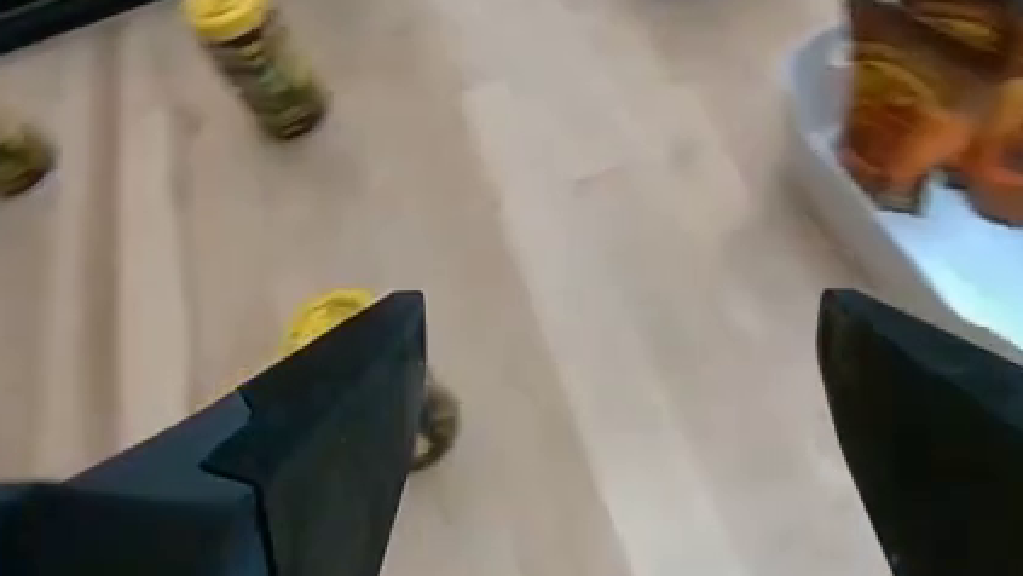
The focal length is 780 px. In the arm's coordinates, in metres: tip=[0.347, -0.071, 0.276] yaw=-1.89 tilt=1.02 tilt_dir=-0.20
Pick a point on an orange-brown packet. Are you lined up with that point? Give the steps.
Orange-brown packet: at (922, 81)
Going straight down, the gripper lands: below the picture
Error right in the picture ≈ 0.124 m
Error up in the picture ≈ 0.196 m
Picture right, in the arm's axes = (cos(yaw), sin(yaw)) = (cos(-1.89), sin(-1.89)) = (-0.314, -0.949)
Picture up, in the arm's axes = (-sin(yaw), cos(yaw)) = (0.949, -0.314)
Move = error right × picture right + error up × picture up = 0.124 × (-0.314, -0.949) + 0.196 × (0.949, -0.314) = (0.147, -0.179) m
Goal = tip + move = (0.347, -0.071) + (0.147, -0.179) = (0.494, -0.250) m
Distance to move = √(0.147² + (-0.179)²) = 0.232 m
Lined up (within 0.02 m)? 0.232 ≥ 0.02, so no
